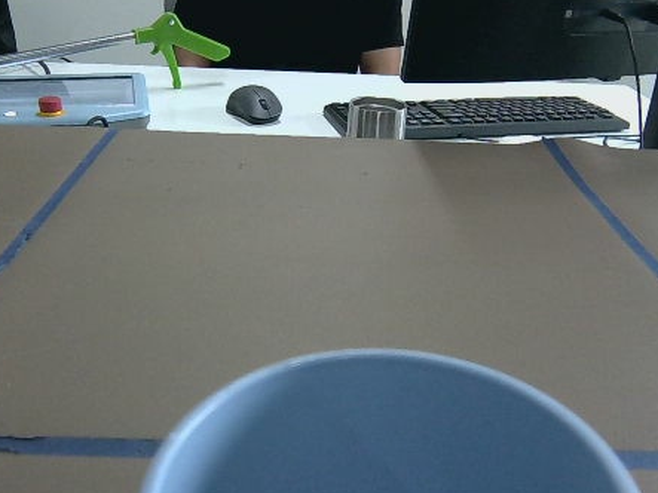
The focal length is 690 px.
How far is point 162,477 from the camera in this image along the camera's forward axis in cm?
17.5

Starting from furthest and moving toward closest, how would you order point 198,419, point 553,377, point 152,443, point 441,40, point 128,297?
point 441,40 > point 128,297 > point 553,377 > point 152,443 > point 198,419

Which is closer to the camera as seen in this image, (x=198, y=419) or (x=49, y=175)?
(x=198, y=419)

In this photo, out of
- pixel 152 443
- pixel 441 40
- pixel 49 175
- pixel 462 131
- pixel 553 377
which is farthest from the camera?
pixel 462 131

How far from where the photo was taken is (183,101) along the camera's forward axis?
107.7cm

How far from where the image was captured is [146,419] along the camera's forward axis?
28.9 centimetres

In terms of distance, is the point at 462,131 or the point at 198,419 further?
the point at 462,131

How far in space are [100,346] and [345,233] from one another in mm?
185

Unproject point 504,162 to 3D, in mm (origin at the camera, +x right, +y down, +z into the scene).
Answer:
(152, -73, 600)

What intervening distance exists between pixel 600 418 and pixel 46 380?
0.248 m

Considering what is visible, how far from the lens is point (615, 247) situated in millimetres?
463

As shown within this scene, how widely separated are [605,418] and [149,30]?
3.179 ft

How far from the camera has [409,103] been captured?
106.7 centimetres

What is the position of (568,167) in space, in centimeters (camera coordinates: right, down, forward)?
(20.6, -6.8, 59.5)

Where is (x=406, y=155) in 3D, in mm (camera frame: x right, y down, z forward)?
(68, -80, 602)

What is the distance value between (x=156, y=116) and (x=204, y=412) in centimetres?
87.7

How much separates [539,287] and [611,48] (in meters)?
0.456

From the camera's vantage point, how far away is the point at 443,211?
1.642 feet

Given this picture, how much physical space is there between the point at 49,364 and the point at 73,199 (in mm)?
196

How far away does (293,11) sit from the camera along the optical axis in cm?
140.9

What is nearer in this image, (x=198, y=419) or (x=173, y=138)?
(x=198, y=419)

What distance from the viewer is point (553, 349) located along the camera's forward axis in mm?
352

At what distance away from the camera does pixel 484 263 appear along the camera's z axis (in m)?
0.433
